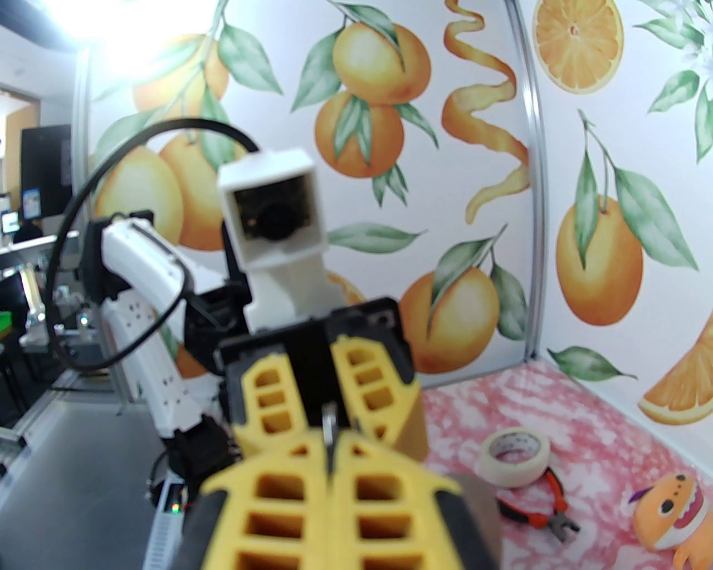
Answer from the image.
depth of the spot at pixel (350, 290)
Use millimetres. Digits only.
769
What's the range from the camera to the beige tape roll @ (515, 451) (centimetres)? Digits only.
49.7
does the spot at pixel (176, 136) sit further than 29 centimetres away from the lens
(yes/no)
Yes
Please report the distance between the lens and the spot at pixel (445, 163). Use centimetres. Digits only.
74.5
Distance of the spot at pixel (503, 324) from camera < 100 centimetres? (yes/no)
Yes
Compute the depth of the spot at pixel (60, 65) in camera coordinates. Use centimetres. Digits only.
255.2
